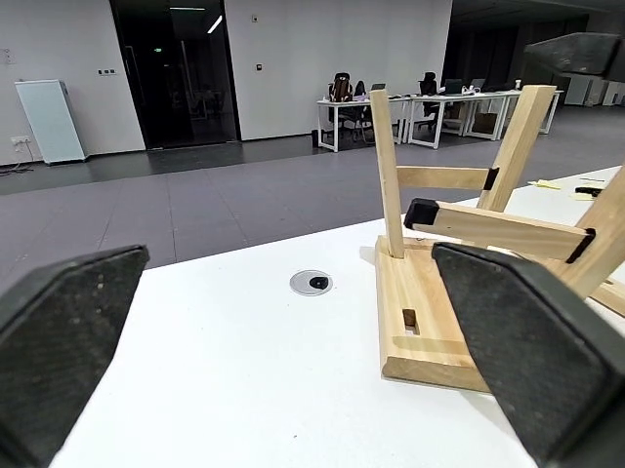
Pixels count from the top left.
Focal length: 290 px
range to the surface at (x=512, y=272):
6.4 cm
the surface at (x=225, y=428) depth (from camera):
24.4 cm
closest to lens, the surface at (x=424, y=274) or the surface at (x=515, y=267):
the surface at (x=515, y=267)
